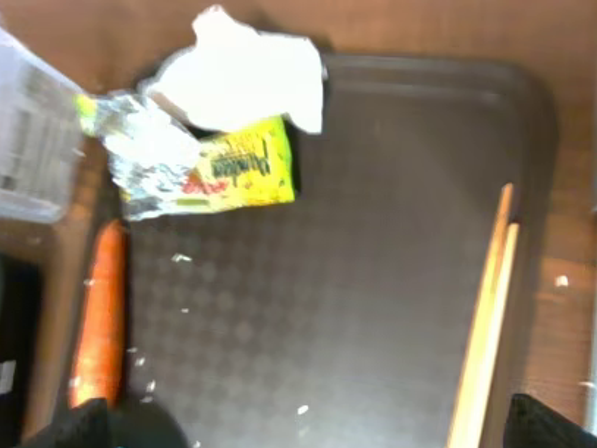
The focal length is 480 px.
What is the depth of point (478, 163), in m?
0.287
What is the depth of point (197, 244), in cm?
33.4
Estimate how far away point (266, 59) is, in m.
0.307
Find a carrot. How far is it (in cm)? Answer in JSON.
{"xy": [99, 360], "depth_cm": 31.9}
